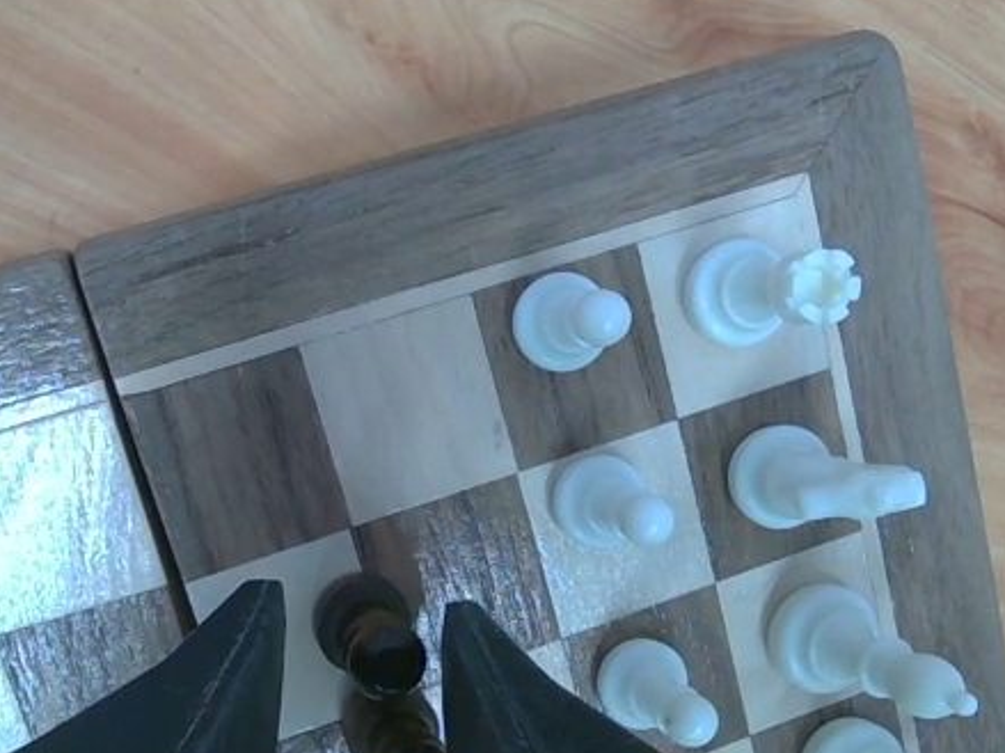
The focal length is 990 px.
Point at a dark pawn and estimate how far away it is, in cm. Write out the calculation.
Location: (362, 616)
Edge pixels: (335, 662), (411, 611)
Span in pixels = √((411 − 335)² + (662 − 611)²) = 92 px
Physical span ≈ 1.4 cm
Depth = focal length × physical span ÷ span in pixels = 990 × 1.4 ÷ 92 = 15.1 cm
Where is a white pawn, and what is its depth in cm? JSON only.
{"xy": [571, 314], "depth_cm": 14.4}
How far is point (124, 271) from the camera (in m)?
0.150
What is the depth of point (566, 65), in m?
0.183
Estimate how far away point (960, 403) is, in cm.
17.9
